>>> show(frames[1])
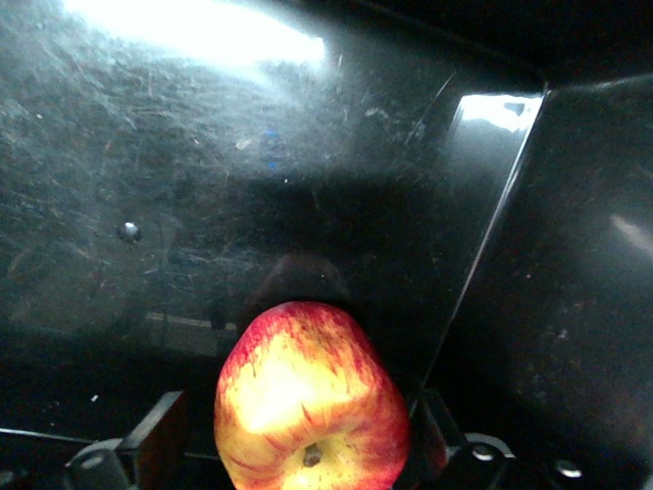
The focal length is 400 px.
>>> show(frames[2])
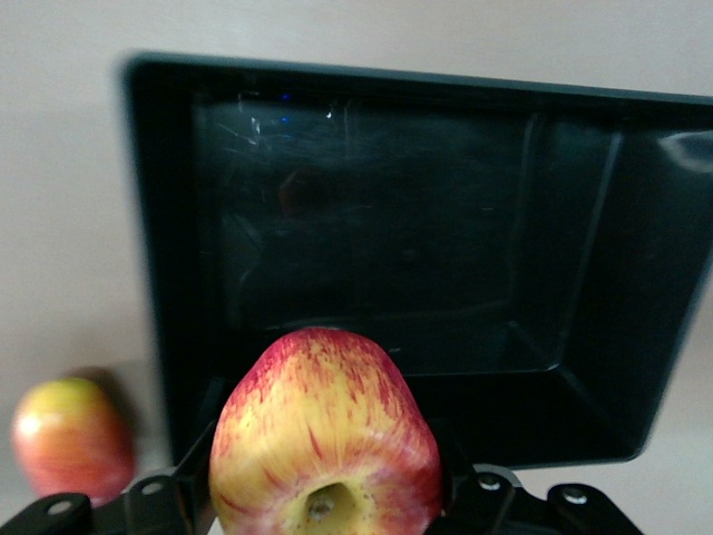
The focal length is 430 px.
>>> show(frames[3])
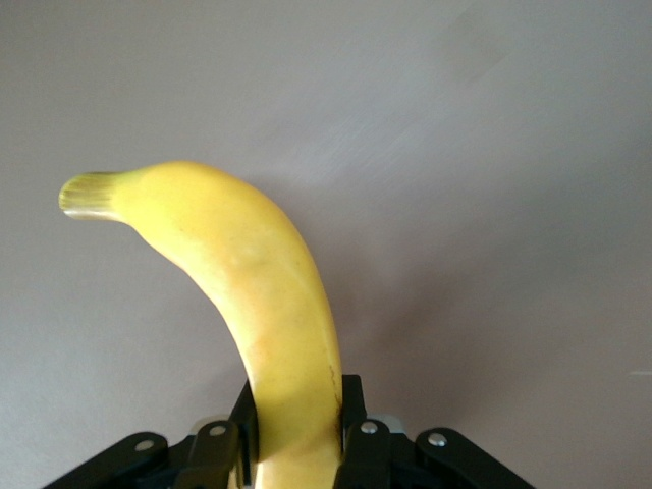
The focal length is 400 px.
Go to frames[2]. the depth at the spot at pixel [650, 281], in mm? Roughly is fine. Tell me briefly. That's 301 millimeters.
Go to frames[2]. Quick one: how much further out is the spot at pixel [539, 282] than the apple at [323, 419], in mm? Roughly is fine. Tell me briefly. That's about 245 millimeters.
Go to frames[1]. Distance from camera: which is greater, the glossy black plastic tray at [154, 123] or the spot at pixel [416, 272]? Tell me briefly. The spot at pixel [416, 272] is the farther one.
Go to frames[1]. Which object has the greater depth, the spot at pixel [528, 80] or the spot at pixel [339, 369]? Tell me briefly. The spot at pixel [528, 80] is more distant.
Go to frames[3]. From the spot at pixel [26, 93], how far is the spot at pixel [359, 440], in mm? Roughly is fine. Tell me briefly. approx 238 millimeters
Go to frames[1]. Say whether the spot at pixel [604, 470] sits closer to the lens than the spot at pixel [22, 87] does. Yes
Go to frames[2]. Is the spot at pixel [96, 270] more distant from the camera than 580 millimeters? No
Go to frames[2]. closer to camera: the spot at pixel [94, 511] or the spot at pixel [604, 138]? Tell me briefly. That would be the spot at pixel [94, 511].
